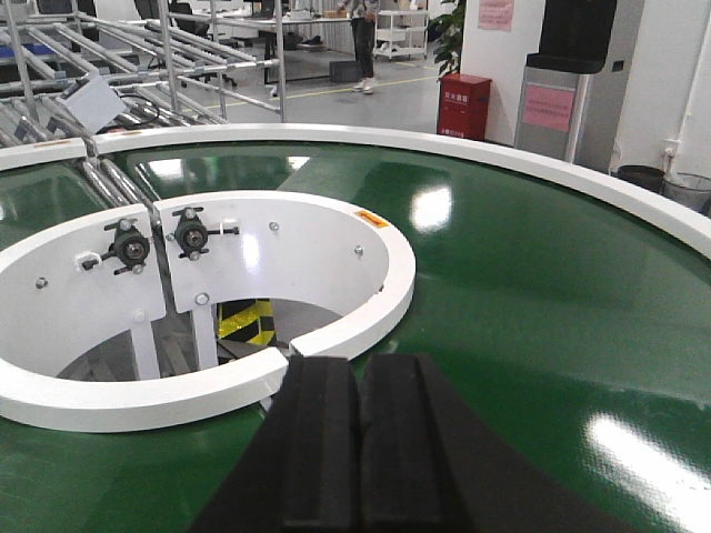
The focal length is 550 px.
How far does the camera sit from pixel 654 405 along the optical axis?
60.1 centimetres

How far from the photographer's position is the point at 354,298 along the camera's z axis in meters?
0.992

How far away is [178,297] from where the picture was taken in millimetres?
1074

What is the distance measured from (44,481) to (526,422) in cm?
47.0

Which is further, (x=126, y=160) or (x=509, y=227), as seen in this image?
(x=126, y=160)

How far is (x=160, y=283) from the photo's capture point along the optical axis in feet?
3.417

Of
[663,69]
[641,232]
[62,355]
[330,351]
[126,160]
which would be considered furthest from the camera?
[663,69]

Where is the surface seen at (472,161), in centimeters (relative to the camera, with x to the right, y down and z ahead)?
(28.9, -21.6, 135.6)

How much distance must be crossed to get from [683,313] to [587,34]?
230.9 cm

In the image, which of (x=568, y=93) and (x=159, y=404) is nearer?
(x=159, y=404)

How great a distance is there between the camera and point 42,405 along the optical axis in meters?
0.541

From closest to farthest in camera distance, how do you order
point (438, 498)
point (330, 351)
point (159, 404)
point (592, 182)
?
point (438, 498) → point (159, 404) → point (330, 351) → point (592, 182)

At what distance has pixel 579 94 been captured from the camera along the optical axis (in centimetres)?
269.4

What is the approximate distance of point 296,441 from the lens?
8.9cm

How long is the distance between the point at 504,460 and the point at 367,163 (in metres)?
1.280

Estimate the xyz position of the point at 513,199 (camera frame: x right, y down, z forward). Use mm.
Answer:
(328, -103, 1139)

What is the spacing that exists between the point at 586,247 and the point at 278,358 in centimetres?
60.3

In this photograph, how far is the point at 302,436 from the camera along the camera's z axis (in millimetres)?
90

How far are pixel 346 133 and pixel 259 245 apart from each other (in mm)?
548

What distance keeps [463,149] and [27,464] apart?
3.683 feet

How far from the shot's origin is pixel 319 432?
3.60 inches

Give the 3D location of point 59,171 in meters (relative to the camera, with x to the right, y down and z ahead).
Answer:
(-0.692, -0.181, 1.289)

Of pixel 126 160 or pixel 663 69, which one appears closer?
pixel 126 160
